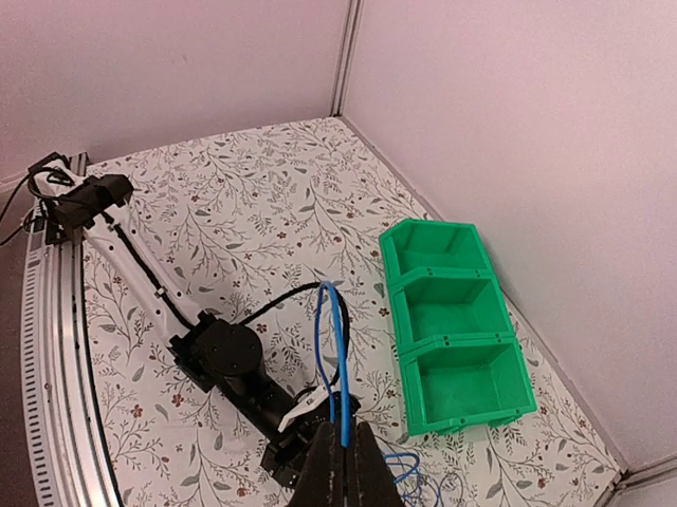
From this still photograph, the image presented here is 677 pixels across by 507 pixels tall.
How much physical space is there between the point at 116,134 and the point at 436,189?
0.805 metres

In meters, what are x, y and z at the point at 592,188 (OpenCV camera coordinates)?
(0.387, -0.096, 0.453)

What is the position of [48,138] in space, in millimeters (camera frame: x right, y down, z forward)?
(-728, -280, 665)

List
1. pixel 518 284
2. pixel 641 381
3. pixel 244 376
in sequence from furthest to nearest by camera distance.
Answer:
1. pixel 518 284
2. pixel 641 381
3. pixel 244 376

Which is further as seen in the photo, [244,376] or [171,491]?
[171,491]

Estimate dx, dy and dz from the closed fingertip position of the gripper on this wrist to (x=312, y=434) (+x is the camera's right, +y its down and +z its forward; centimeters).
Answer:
(-2.9, 13.5, 24.2)

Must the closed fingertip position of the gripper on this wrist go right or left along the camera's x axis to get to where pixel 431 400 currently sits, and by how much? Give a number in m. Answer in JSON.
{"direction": "right", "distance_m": 0.134}

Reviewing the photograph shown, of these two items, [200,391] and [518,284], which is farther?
[518,284]

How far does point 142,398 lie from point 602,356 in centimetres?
73.2

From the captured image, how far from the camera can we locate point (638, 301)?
0.416 meters

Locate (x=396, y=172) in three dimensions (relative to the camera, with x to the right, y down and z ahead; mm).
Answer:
(138, -192, 863)

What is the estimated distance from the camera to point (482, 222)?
68.3 cm

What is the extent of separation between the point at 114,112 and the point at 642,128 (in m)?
1.057

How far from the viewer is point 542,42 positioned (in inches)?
17.58

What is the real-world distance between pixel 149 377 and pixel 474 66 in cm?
75.6

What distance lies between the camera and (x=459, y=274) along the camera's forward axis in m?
0.562

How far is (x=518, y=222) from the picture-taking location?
60.3 centimetres

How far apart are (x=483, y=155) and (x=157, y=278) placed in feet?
1.928

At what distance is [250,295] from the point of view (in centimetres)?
57.1

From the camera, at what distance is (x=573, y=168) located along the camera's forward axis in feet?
1.557

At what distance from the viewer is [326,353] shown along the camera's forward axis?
0.524 metres

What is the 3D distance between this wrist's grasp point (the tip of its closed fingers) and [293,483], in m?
0.320

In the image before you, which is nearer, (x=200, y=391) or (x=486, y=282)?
(x=200, y=391)

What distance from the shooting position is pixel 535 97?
1.625 ft

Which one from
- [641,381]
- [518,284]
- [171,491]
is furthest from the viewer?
[518,284]

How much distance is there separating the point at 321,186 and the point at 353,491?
740 millimetres

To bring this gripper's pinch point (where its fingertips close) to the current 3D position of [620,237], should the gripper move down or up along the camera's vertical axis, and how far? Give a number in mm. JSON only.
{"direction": "up", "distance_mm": 73}
